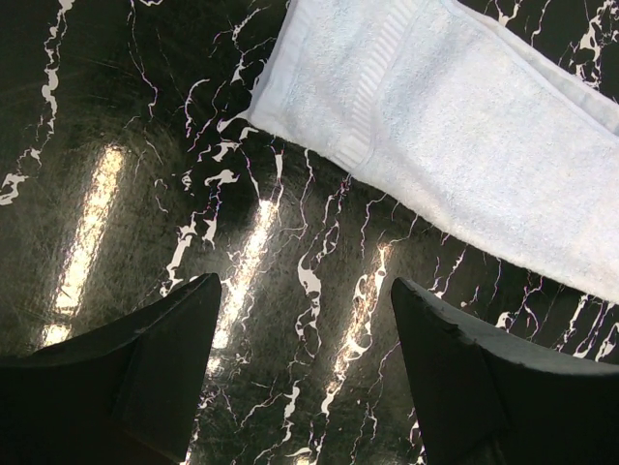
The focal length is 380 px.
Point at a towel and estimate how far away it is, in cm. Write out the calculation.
Position in the image: (418, 94)
Edges: (422, 216), (513, 35)
Span in the image = √((513 − 422)² + (216 − 35)²) = 203 px
True span ≈ 16.9 cm
Distance from the camera = focal length × true span / span in the image = 380 × 16.9 / 203 = 31.6 cm
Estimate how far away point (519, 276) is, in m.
0.37
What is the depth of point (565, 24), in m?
0.33
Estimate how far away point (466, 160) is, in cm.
31.4
